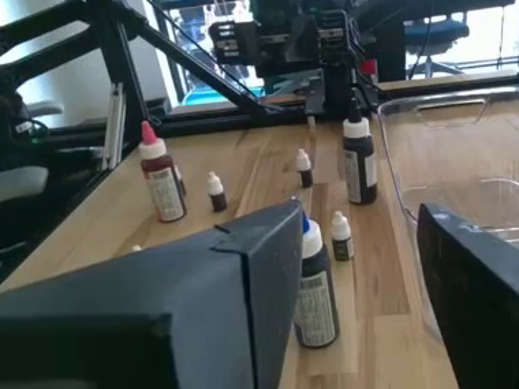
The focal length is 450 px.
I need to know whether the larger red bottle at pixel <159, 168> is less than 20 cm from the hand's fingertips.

Nope

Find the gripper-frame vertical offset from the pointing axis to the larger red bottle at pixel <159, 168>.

14.2 cm down

